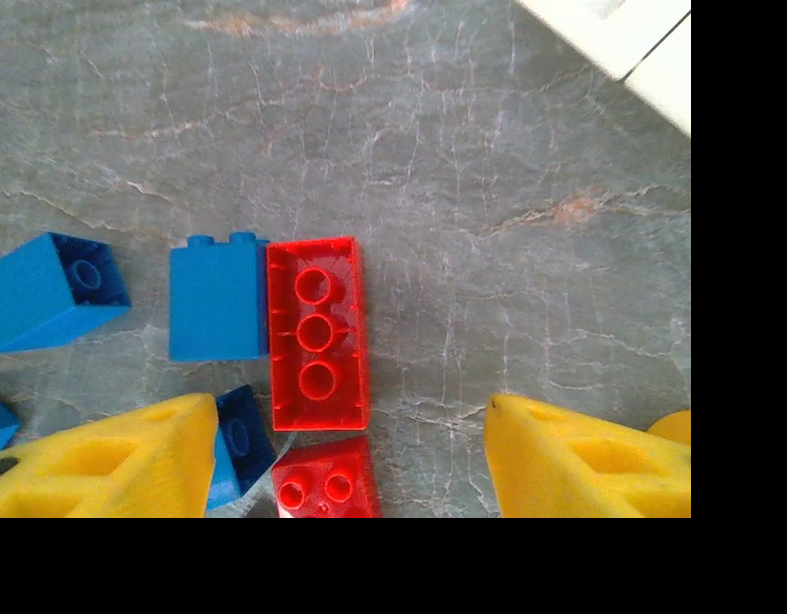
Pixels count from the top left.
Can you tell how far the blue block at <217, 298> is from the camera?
About 0.141 meters
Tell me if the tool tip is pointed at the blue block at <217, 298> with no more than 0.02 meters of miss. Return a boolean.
False
